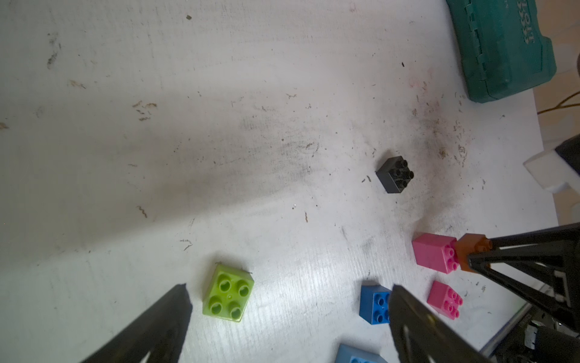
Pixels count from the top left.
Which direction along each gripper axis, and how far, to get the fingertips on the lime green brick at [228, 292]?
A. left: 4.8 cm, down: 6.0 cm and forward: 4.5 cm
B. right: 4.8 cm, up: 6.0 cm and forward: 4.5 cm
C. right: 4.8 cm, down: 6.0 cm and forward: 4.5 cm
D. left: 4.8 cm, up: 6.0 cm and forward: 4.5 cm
A
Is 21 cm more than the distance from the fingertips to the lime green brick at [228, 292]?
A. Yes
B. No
A
